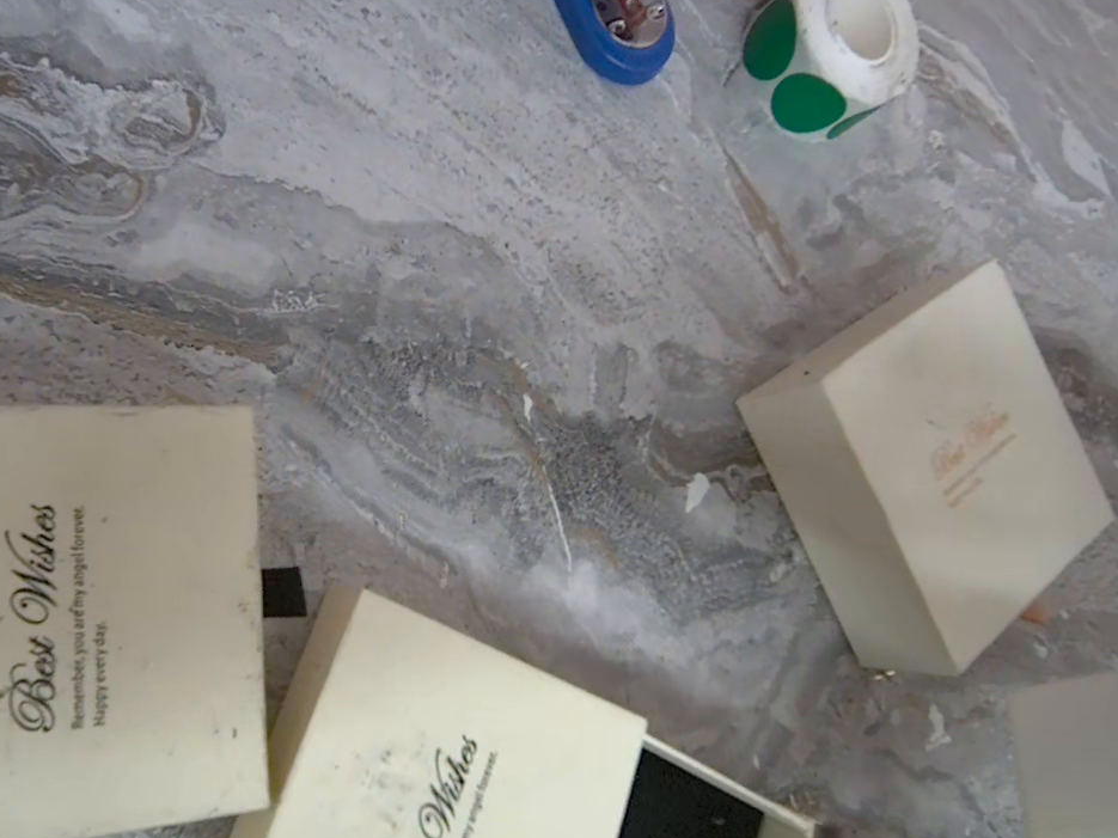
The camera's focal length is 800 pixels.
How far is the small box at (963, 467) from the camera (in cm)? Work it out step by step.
Real span ≈ 9.6 cm
Opposite edges: (802, 542), (1068, 419)
Apparent span = √((1068 − 802)² + (542 − 419)²) = 293 px
Distance = focal length × real span / apparent span = 800 × 9.6 / 293 = 26.2 cm
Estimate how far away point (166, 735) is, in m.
0.16
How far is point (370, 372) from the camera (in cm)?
22.1
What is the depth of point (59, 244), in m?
0.20
